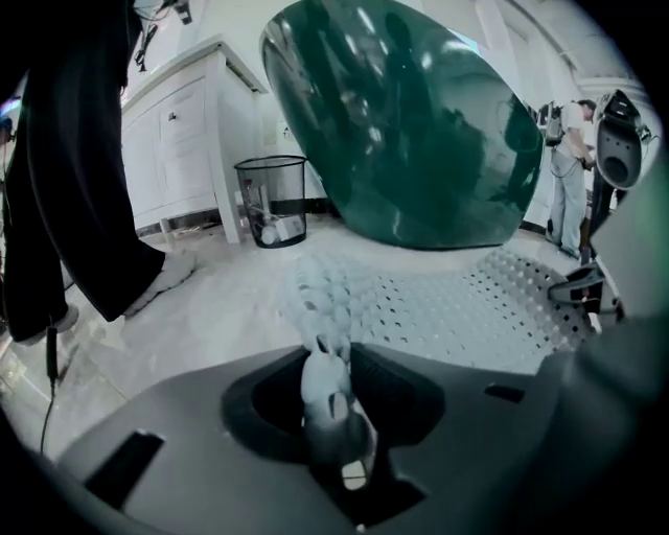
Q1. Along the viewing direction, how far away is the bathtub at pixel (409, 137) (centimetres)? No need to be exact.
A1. 26 centimetres.

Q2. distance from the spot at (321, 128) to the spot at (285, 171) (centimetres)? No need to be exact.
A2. 16 centimetres.

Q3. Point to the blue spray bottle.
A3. Not in the image.

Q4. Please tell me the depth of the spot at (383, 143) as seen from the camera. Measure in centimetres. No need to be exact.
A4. 29 centimetres.

